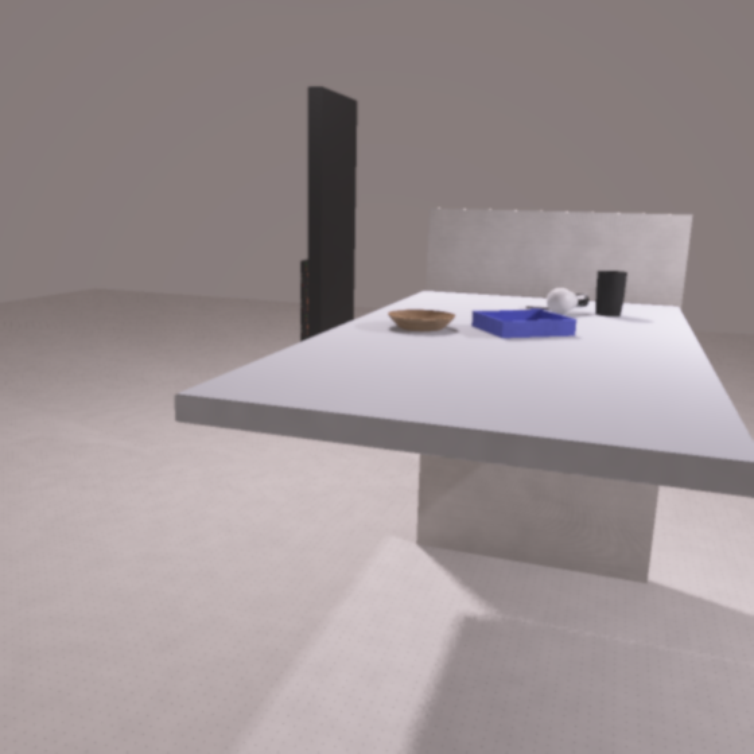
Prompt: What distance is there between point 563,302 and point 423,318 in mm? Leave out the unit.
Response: 286

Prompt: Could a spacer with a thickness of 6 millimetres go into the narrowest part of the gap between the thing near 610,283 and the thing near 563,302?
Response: yes

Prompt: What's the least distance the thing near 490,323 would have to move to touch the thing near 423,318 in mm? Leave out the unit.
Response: 33

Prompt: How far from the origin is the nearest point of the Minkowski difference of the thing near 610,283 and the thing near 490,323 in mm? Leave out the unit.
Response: 173

